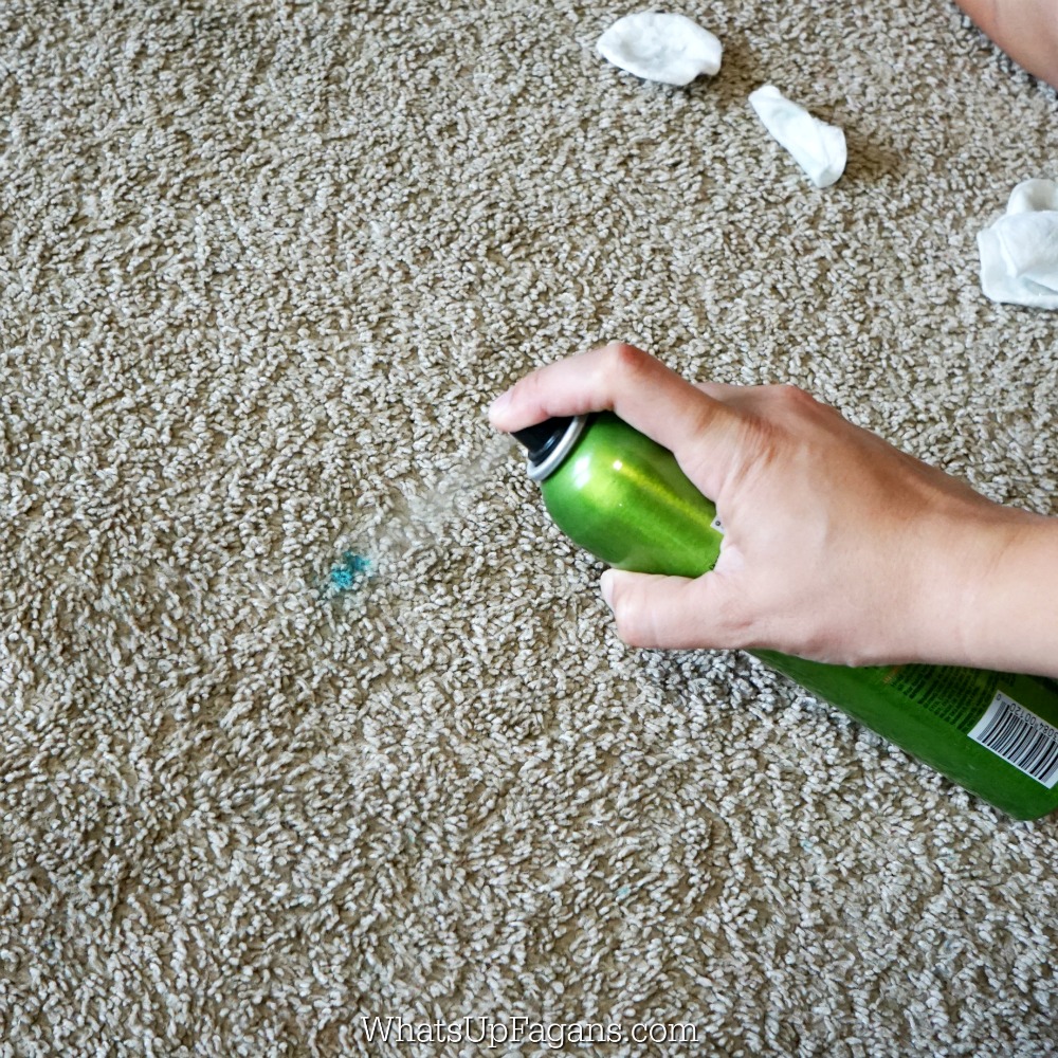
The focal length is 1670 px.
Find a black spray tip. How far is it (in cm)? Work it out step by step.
Pixel: (543, 437)
Edges: (526, 448), (571, 418)
Size in the image = sqrt((571 - 526)^2 + (448 - 418)^2) = 54 px
Actual size ≈ 1.9 cm
Depth = focal length * actual size / size in the image = 1670 * 1.9 / 54 = 58.8 cm
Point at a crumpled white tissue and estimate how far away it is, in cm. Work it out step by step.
Pixel: (661, 48)
Edges: (599, 38), (719, 56)
Size in the image = sqrt((719 - 599)^2 + (56 - 38)^2) = 121 px
Actual size ≈ 5.6 cm
Depth = focal length * actual size / size in the image = 1670 * 5.6 / 121 = 77.3 cm
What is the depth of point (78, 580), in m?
0.65
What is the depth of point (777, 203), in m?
0.74
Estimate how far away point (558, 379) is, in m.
0.57
